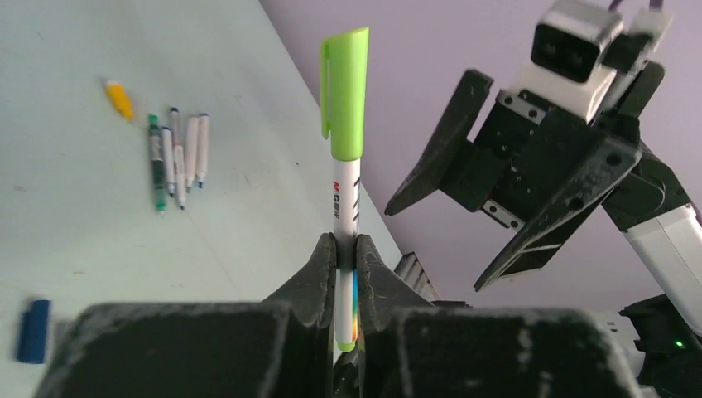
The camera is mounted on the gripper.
closest between point (560, 215) and point (387, 73): point (560, 215)
point (511, 184) depth (centimetres): 27.5
point (228, 173) depth (from camera) (centimetres): 45.9
3D dist point (228, 173) to point (55, 174) (centimetres): 18.6
